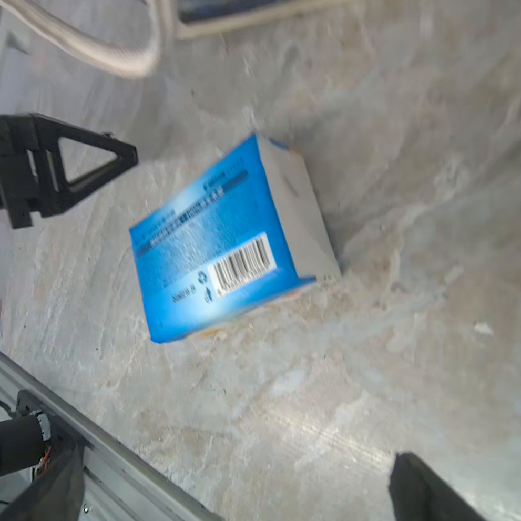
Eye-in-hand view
> Say whether the white-and-blue tissue pack is less than 350mm from the pincer tips. True or false?
True
